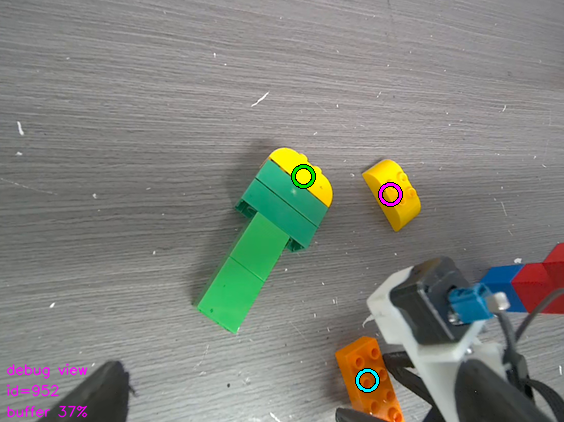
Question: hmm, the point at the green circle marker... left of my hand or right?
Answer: Right.

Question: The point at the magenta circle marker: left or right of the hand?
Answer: Right.

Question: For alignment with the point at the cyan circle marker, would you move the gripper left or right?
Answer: Right.

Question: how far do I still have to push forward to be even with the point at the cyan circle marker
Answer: 11.2 cm.

